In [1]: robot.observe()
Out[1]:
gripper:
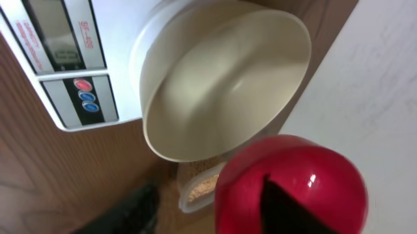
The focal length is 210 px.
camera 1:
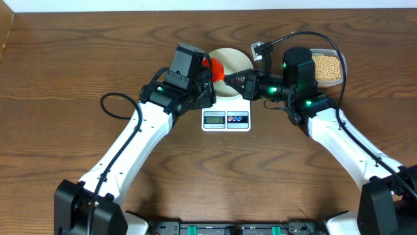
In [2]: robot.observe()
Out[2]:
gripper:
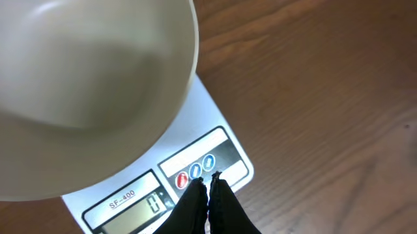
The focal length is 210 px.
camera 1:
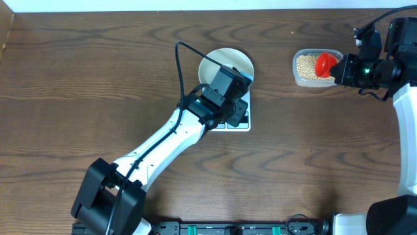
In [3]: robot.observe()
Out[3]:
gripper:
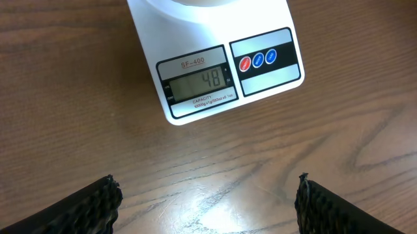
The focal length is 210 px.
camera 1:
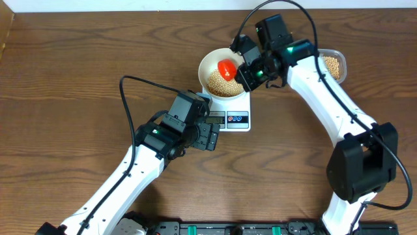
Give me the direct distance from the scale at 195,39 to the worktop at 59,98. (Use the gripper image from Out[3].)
about 140 millimetres
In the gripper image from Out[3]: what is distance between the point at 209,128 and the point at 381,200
about 227 millimetres
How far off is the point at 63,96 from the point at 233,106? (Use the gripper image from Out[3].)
about 162 millimetres
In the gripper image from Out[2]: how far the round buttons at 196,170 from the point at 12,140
about 133 millimetres
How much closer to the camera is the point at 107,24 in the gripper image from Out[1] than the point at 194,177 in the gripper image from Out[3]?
47 millimetres
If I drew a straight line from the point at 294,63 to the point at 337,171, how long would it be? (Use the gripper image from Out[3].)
about 136 millimetres
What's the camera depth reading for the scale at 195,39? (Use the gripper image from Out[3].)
about 198 millimetres
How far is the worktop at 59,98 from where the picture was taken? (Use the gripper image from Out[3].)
about 196 millimetres
